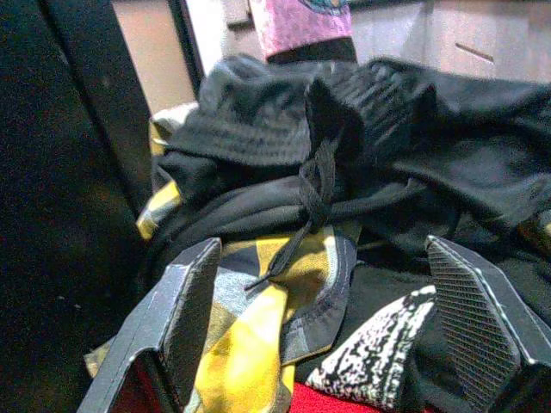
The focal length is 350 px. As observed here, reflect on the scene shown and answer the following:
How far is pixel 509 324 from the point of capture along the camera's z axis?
0.071 meters

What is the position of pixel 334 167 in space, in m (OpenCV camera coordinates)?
(0.026, -0.018, 0.165)

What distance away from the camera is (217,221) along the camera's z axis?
0.185 meters

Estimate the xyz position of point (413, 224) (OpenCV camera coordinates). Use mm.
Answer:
(69, 10, 181)

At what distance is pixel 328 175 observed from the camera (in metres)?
0.163

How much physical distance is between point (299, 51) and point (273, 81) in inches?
38.44

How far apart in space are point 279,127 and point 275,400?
14.1 cm

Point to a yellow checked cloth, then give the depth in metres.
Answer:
[258,344], 0.140 metres

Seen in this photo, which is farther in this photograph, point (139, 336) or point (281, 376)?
point (281, 376)

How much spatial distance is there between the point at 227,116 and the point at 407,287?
14.1 cm

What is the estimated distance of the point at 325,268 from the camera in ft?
0.524

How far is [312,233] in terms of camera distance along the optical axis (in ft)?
0.556

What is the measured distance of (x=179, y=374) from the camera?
0.074m

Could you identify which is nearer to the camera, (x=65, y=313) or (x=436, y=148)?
(x=436, y=148)

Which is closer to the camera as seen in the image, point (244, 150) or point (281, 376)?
point (281, 376)

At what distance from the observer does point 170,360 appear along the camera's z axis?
70mm

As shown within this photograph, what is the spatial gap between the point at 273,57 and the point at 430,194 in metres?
1.051

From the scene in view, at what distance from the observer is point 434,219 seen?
17.8cm
